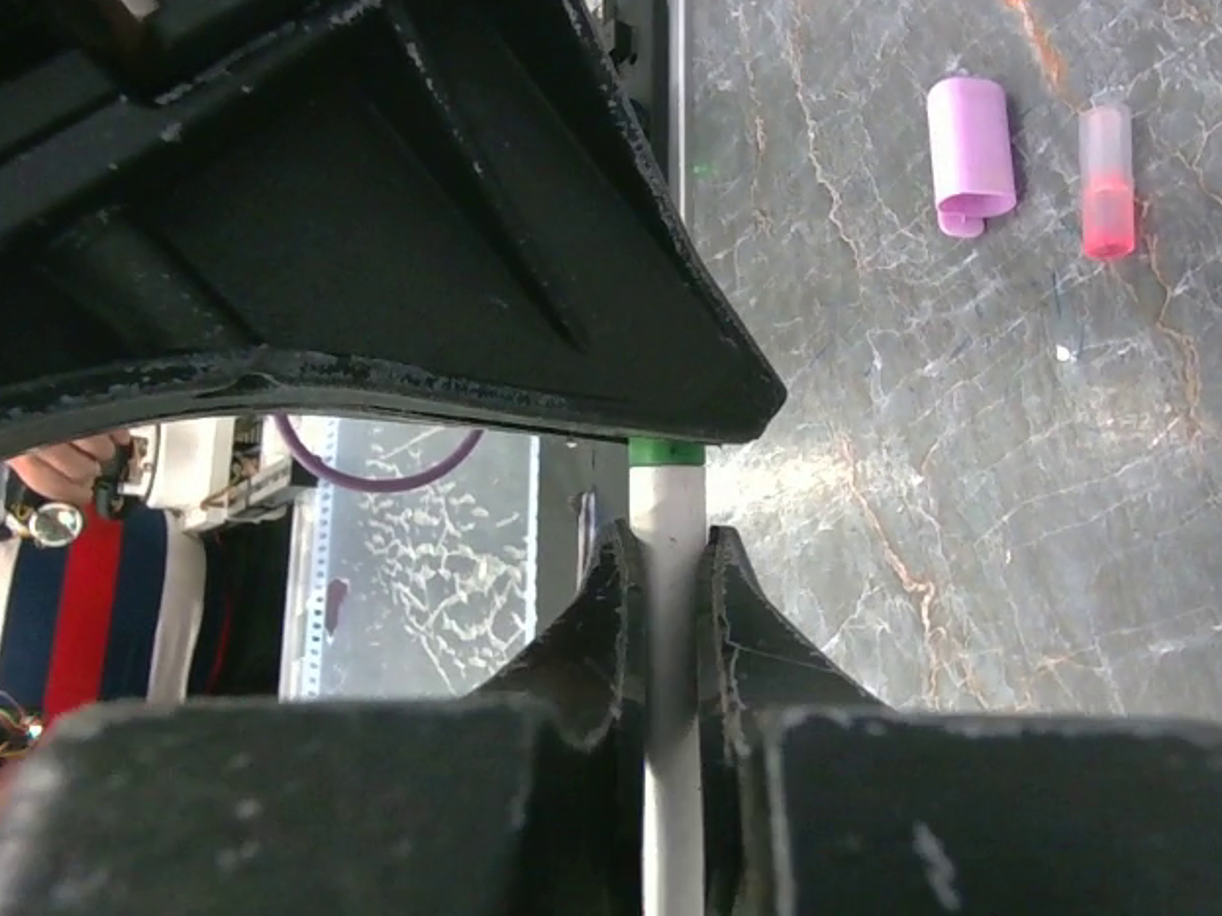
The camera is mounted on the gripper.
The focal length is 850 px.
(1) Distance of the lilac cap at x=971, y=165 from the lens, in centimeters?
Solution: The lilac cap at x=971, y=165 sits 24.5 centimeters from the camera.
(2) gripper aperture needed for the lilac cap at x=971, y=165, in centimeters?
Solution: From the image, the width of the lilac cap at x=971, y=165 is estimated at 2.3 centimeters.
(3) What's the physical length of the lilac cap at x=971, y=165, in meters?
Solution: Tip to tip, the lilac cap at x=971, y=165 measures about 0.045 meters.
